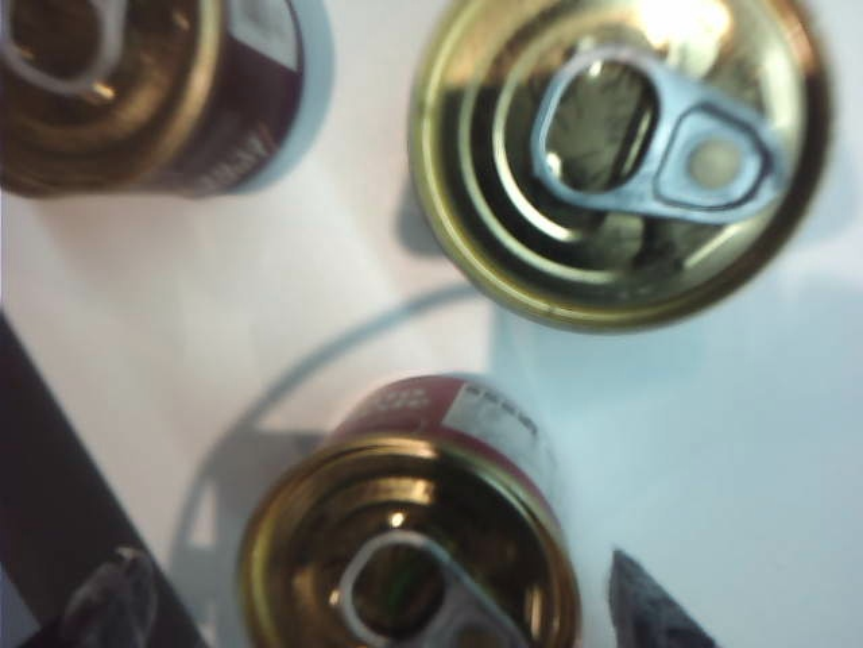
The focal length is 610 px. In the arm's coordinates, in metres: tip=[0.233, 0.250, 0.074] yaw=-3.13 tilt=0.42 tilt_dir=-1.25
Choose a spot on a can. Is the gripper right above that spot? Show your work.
Can: at (414, 533)
Going straight down, the gripper lands at: (384, 555)
Error right in the image: about 0.005 m
Error up in the image: about 0.004 m
Image right, in the arm's axes = (cos(yaw), sin(yaw)) = (cos(-3.13), sin(-3.13)) = (-1.000, -0.012)
Image up, in the arm's axes = (-sin(yaw), cos(yaw)) = (0.012, -1.000)
Move = error right * image right + error up * image up = 0.005 * (-1.000, -0.012) + 0.004 * (0.012, -1.000) = (-0.005, -0.004) m
Target = tip + move = (0.233, 0.250) + (-0.005, -0.004) = (0.228, 0.246) m
Distance to move = sqrt((-0.005)^2 + (-0.004)^2) = 0.006 m
Lined up (within 0.02 m)? 0.006 < 0.02, so yes
